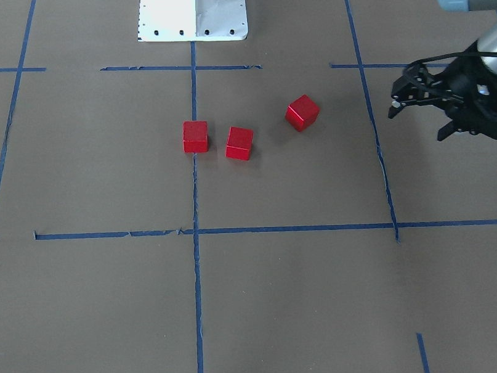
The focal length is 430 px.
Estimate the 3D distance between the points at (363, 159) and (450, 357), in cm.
40.8
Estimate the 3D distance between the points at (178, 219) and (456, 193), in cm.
58.0
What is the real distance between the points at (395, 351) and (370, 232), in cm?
21.9
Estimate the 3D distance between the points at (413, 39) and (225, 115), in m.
0.530
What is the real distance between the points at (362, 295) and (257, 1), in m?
0.751
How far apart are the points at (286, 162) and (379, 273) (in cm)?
28.8
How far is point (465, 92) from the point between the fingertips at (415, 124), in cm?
13.3
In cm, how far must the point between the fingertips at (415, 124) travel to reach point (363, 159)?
22.6
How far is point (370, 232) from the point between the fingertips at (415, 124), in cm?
24.6
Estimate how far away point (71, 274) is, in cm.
79.0
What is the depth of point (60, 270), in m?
0.790
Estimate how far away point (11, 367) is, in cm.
72.3
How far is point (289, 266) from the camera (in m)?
0.813
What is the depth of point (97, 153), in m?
0.894
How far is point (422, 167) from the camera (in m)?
0.917
